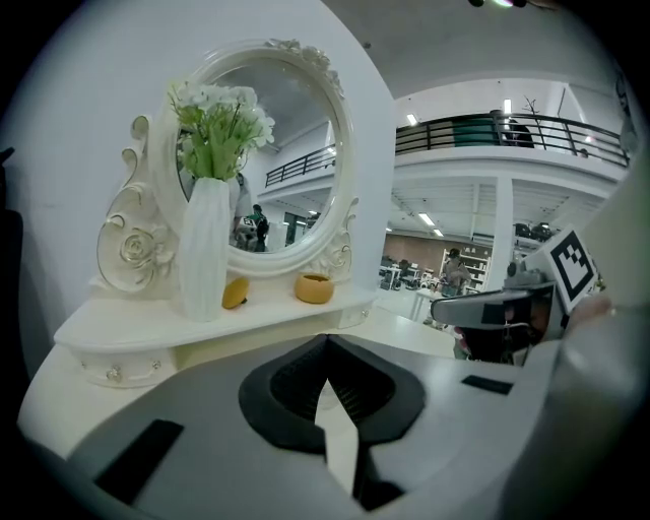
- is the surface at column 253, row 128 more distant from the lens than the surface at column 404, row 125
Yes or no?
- No
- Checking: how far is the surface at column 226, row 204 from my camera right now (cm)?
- 19.7 centimeters
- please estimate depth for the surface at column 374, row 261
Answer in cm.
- 76.0 centimeters
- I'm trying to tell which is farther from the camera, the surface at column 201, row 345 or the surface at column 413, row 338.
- The surface at column 413, row 338
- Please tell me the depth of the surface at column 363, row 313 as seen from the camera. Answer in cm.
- 46.0 centimeters
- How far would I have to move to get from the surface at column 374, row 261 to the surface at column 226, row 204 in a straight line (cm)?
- 69.2 centimeters
